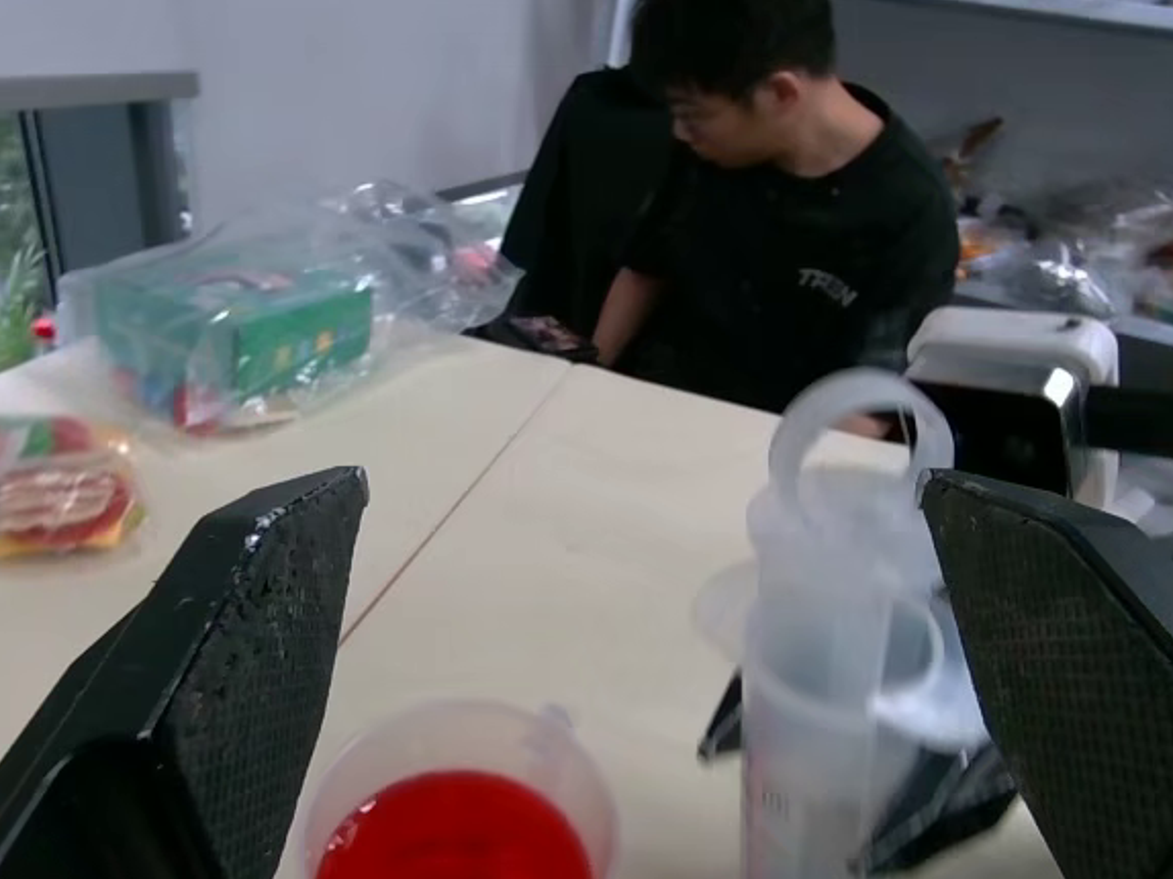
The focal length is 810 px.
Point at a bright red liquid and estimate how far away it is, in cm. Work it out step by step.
Pixel: (454, 847)
Edges: (327, 847), (581, 847)
Size in the image = 581 - 327 = 254 px
Actual size ≈ 7.7 cm
Depth = focal length × actual size / size in the image = 810 × 7.7 / 254 = 24.6 cm
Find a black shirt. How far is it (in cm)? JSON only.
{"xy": [804, 279], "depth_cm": 102.9}
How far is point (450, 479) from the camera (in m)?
0.56
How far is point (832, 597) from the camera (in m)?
0.13
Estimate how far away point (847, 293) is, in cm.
101.3
